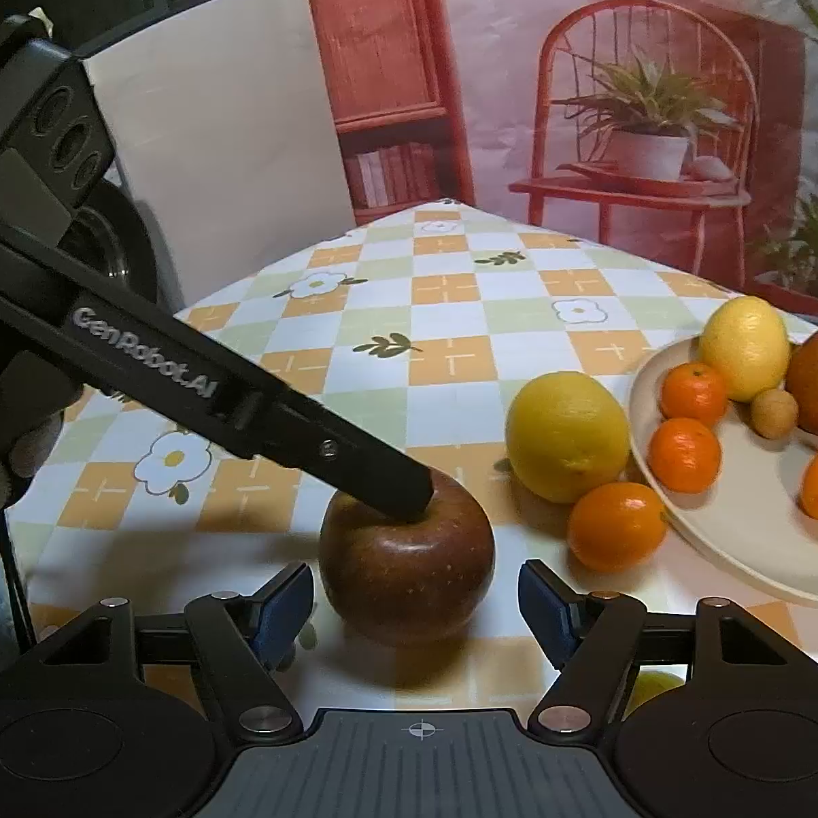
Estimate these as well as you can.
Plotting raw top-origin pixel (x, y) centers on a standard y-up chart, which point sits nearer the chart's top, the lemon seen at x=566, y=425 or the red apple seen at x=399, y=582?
the red apple
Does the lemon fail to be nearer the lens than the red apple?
yes
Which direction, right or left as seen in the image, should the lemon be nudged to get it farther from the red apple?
right
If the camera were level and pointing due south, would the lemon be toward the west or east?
west
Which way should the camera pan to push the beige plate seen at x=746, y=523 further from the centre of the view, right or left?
left
